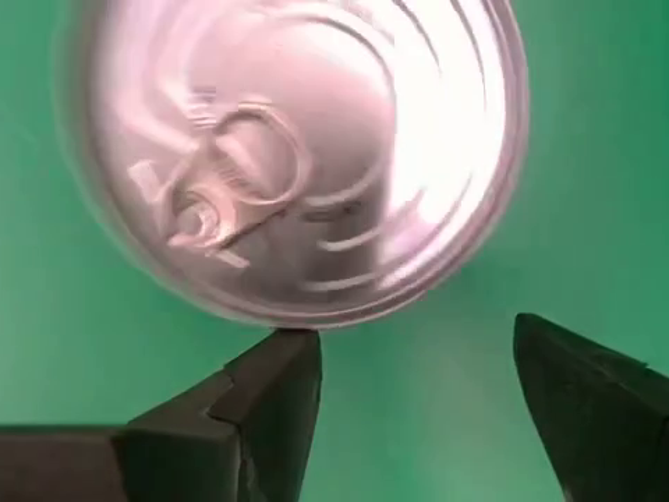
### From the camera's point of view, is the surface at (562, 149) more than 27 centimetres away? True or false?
False

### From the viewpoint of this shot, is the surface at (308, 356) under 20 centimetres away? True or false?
True

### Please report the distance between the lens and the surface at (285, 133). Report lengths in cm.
8.7

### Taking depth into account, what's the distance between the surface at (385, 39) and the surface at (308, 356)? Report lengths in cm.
6.4

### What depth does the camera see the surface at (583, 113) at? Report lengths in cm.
11.6

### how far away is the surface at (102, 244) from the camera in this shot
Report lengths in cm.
12.6

